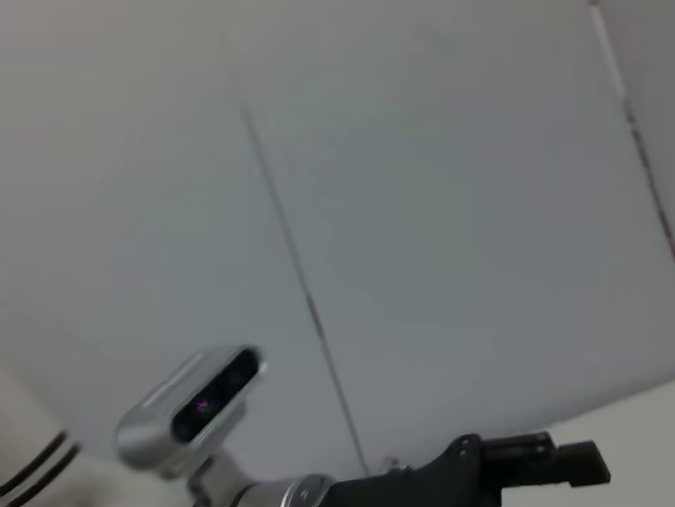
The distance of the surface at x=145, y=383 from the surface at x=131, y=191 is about 8.1 inches.
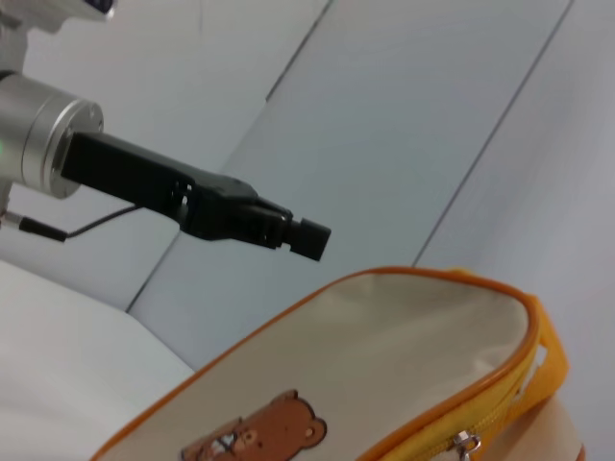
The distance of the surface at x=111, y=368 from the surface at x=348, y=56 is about 22.9 inches.
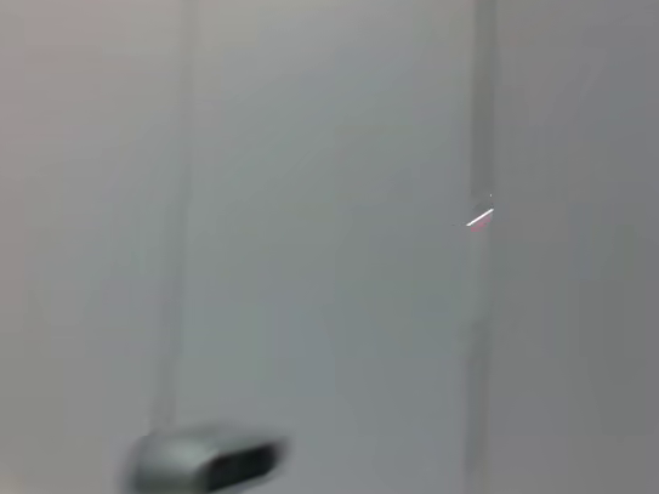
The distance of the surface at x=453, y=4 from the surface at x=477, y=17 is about 1.6 inches.
